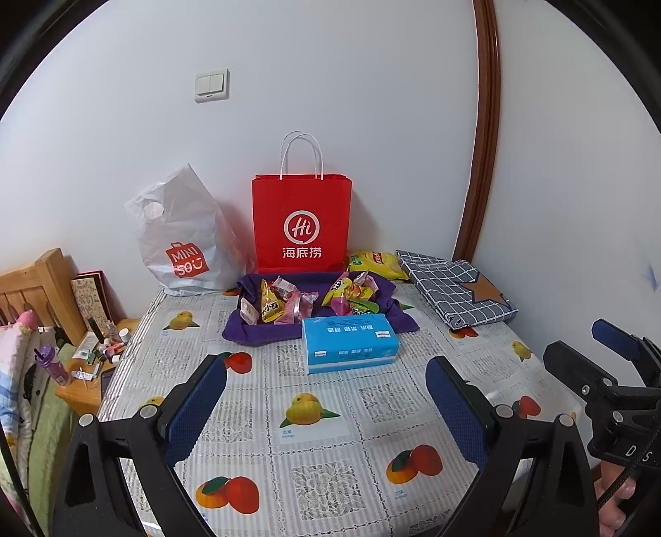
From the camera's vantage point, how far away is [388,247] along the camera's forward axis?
30.75 inches

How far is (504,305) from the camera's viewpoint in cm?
56.4

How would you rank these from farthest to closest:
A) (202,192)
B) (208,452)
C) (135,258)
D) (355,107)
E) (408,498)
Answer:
(135,258) → (355,107) → (202,192) → (208,452) → (408,498)

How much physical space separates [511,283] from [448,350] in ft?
1.18

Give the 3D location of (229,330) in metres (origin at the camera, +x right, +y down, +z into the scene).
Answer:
(-0.178, 0.079, 0.436)

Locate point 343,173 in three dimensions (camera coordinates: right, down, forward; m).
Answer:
(0.046, -0.304, 0.630)

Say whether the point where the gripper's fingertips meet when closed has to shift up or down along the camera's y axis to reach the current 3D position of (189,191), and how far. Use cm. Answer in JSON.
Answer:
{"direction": "up", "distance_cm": 23.0}

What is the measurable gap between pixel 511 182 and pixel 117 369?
3.511ft

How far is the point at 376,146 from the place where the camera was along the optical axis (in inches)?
23.65

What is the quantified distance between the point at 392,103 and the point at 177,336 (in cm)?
77.1

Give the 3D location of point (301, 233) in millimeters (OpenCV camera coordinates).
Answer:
(-59, -128, 592)

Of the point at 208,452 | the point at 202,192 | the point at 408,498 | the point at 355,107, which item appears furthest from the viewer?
the point at 355,107

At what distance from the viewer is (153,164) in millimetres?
501

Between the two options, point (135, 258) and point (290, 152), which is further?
point (135, 258)

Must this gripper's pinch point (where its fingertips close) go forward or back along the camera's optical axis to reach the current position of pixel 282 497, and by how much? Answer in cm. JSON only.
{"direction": "forward", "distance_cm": 9.2}

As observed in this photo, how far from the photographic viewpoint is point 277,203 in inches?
21.52

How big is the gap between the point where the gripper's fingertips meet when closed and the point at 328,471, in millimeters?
234

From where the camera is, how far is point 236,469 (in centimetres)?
24.6

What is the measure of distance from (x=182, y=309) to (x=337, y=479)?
48.4cm

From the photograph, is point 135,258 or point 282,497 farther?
point 135,258

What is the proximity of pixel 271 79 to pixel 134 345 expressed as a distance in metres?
0.68

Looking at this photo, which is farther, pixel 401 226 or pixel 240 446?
pixel 401 226

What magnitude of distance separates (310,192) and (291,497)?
56.3 cm

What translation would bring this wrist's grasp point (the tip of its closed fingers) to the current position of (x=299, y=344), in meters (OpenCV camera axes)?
(-0.050, 0.072, 0.336)

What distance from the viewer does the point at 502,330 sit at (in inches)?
20.26

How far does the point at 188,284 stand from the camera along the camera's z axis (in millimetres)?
560

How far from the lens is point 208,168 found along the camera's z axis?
1.799 ft
